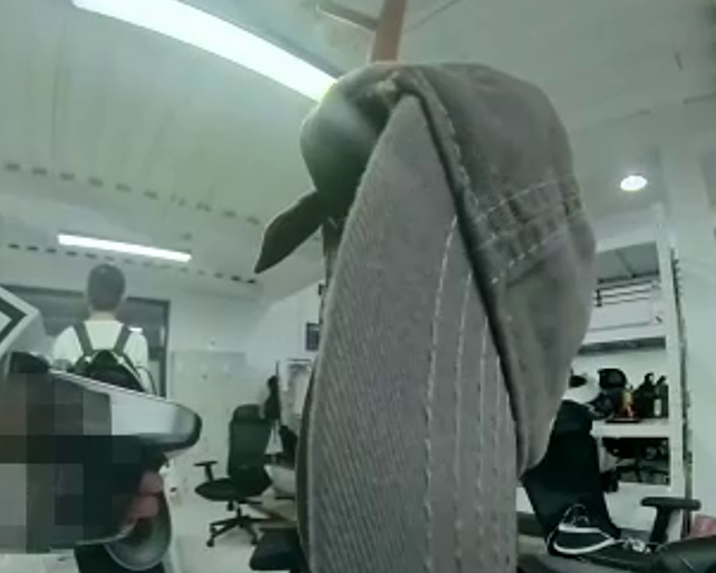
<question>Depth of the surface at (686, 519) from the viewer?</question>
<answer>2.7 feet</answer>
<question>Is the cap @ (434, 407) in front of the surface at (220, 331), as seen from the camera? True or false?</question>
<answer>True</answer>
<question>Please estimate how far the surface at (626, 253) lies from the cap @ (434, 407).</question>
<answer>6.1 feet</answer>
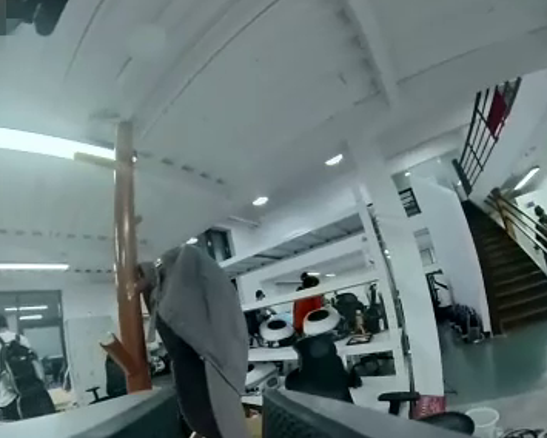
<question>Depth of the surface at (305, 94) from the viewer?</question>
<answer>6.3 feet</answer>
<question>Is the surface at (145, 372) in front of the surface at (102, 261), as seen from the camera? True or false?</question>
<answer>True</answer>
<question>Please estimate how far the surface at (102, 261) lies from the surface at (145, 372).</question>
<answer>15.3 feet</answer>
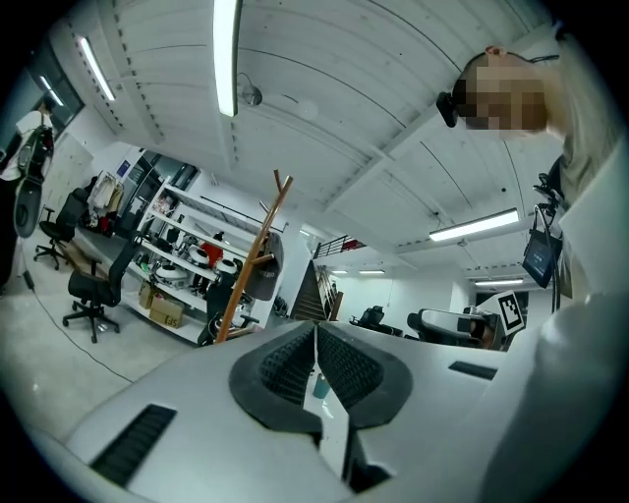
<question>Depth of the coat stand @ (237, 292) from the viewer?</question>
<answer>1.6 feet</answer>
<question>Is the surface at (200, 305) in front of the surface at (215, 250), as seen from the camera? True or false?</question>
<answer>True</answer>
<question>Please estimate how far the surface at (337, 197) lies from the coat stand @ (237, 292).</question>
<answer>6.9 feet</answer>
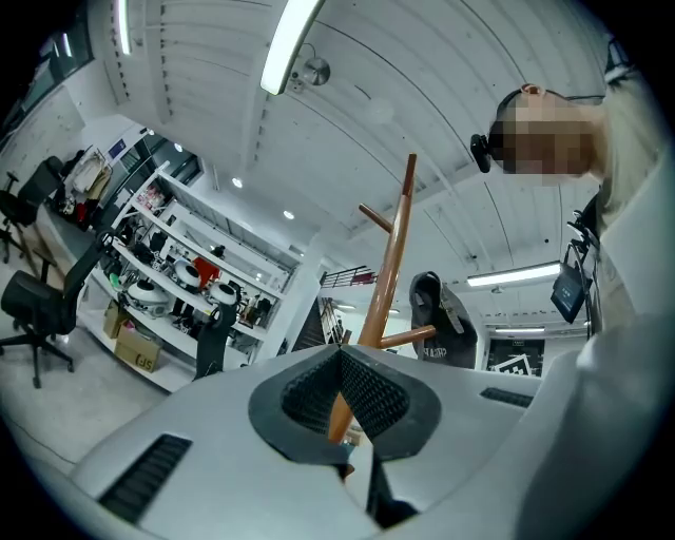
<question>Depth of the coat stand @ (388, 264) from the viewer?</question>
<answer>0.9 feet</answer>
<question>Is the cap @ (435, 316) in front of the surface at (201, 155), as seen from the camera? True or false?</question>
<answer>True</answer>
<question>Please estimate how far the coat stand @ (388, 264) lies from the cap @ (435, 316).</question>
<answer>0.7 feet</answer>
